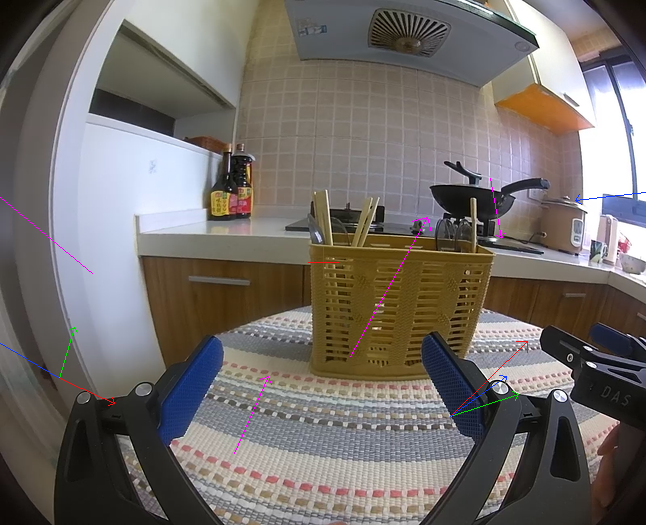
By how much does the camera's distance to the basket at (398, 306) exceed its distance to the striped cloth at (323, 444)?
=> 5.5 centimeters.
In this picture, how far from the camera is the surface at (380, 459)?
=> 15.2 centimeters.
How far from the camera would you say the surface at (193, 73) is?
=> 52.7 centimeters.
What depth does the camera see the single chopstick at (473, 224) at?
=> 24.2 centimeters.
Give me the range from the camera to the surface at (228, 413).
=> 19.5 centimeters.
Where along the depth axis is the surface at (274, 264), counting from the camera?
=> 46.3 centimeters.
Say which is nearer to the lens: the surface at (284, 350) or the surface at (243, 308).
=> The surface at (284, 350).
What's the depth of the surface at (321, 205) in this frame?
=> 26.9 centimeters.
